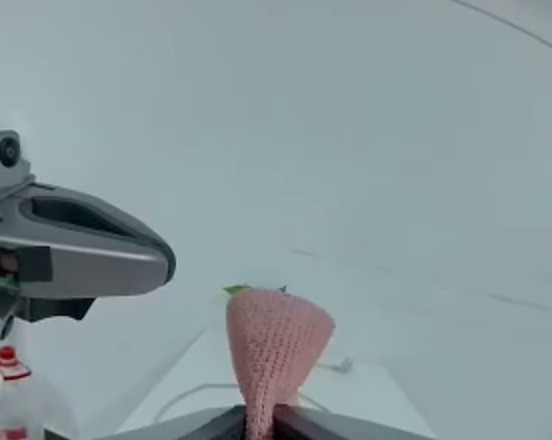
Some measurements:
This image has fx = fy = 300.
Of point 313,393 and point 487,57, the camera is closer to point 313,393.
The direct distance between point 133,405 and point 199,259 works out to 0.620 meters.
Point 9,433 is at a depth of 0.705 meters.
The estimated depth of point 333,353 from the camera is 0.923 meters.
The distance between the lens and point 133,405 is 0.931 meters.
